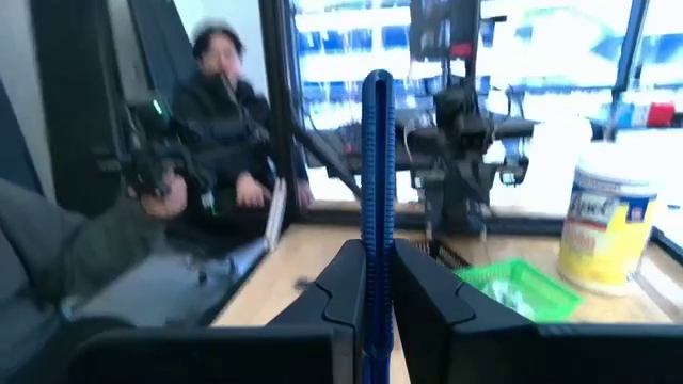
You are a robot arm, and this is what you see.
Checking the spot at (524, 36) against the spot at (600, 202), the farther from the camera turns out to be the spot at (524, 36).
Given the spot at (666, 132) and the spot at (337, 76), the farther one from the lens is the spot at (337, 76).
Seen from the camera, the spot at (22, 102) lies at a depth of 7 ft.
Between the spot at (53, 309) and the spot at (85, 126), the one more in the foreground is the spot at (53, 309).
Measured in 3D, the distance from the spot at (22, 102) to the spot at (524, 36) is 13 ft.
The distance separating the spot at (53, 309) and the spot at (666, 132) is roughly 9 ft.
